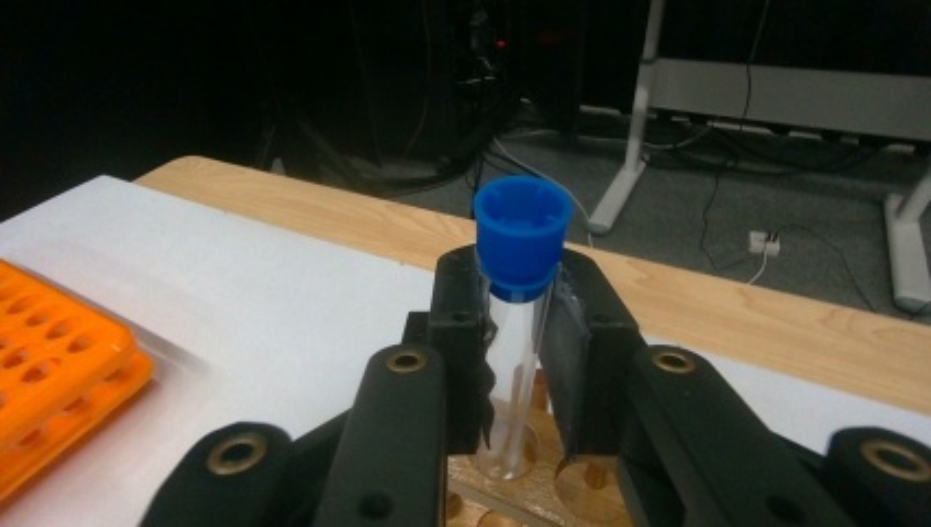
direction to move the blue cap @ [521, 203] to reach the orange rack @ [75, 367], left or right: left
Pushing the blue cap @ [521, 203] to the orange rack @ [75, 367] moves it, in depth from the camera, farther
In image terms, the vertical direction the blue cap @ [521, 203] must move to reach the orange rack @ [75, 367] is down.
